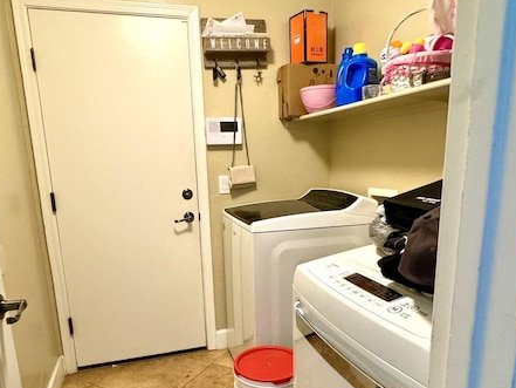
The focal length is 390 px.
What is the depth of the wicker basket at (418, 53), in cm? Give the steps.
Endpoints: (420, 9), (420, 87)
Real size ≈ 29.5 cm
Size in the image = 87 − 9 = 78 px
Depth = focal length × real size ÷ size in the image = 390 × 29.5 ÷ 78 = 147.5 cm
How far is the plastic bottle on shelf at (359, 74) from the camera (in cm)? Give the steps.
Endpoints: (356, 43), (356, 102)
Real size ≈ 30.3 cm
Size in the image = 102 − 43 = 59 px
Depth = focal length × real size ÷ size in the image = 390 × 30.3 ÷ 59 = 200.3 cm
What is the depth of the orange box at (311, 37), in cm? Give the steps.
Endpoints: (308, 9), (308, 64)
Real size ≈ 32.3 cm
Size in the image = 64 − 9 = 55 px
Depth = focal length × real size ÷ size in the image = 390 × 32.3 ÷ 55 = 229.0 cm
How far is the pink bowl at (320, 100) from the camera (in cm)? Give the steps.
Endpoints: (300, 98), (336, 98)
Real size ≈ 20.4 cm
Size in the image = 336 − 300 = 36 px
Depth = focal length × real size ÷ size in the image = 390 × 20.4 ÷ 36 = 221.0 cm
